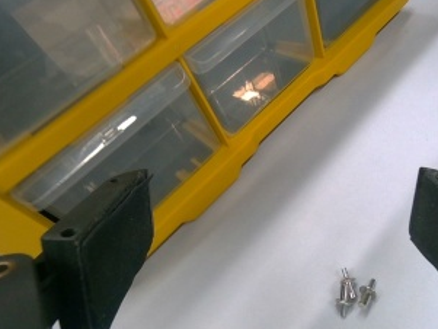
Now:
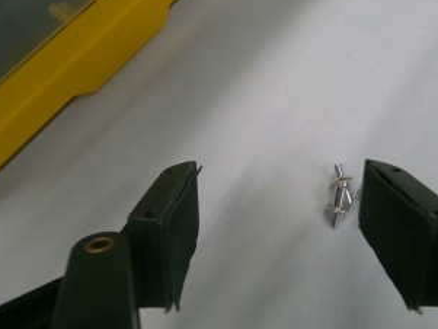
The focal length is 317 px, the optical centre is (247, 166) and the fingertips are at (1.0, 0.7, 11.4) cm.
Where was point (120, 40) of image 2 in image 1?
[211, 188]
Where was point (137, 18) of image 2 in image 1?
[222, 174]
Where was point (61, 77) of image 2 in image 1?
[177, 212]
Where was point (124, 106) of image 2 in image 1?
[209, 229]
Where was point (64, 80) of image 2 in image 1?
[178, 213]
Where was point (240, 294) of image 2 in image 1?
out of view
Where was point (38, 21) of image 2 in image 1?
[170, 181]
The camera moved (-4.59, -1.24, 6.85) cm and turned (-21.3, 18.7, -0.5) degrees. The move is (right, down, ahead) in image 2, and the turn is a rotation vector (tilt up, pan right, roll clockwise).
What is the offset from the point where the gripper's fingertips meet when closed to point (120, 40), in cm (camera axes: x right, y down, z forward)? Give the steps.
In image 1: (211, 188)
Lens distortion: small
With the camera's turn undone = (211, 188) rotated by (21.3, -18.7, 0.5) degrees = (92, 61)
Disparity in x = 92 - 120 = -28 px
Pixels from centre = 92 - 247 = -155 px
Depth = (focal length · move right - pixels from centre · move ahead) / disparity = (317 · (-4.59) - (-155) · 6.85) / (-28) = (-1455.03 - (-1061.75)) / (-28) = -393.28 / (-28) = 14.0 cm
Right of the camera = (x - centre x) · depth / focal length = (120 - 247) · 14.0 / 317 = -5.6 cm
Down from the camera = (y - centre y) · depth / focal length = (40 - 166) · 14.0 / 317 = -5.6 cm
Offset = (right, down, depth) - fingertips = (-5.6, -5.6, 14.0) - (1.0, 0.7, 11.4) = (-6.6, -6.3, 2.6) cm
If I closed now, would that point be between the fingertips? no
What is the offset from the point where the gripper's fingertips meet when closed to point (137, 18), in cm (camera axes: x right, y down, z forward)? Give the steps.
In image 1: (222, 174)
Lens distortion: small
With the camera's turn undone = (222, 174) rotated by (21.3, -18.7, 0.5) degrees = (105, 45)
Disparity in x = 105 - 137 = -32 px
Pixels from centre = 105 - 247 = -142 px
Depth = (focal length · move right - pixels from centre · move ahead) / disparity = (317 · (-4.59) - (-142) · 6.85) / (-32) = (-1455.03 - (-972.7)) / (-32) = -482.33 / (-32) = 15.1 cm
Right of the camera = (x - centre x) · depth / focal length = (137 - 247) · 15.1 / 317 = -5.2 cm
Down from the camera = (y - centre y) · depth / focal length = (18 - 166) · 15.1 / 317 = -7.0 cm
Offset = (right, down, depth) - fingertips = (-5.2, -7.0, 15.1) - (1.0, 0.7, 11.4) = (-6.2, -7.7, 3.7) cm
If I closed now, would that point be between the fingertips? no
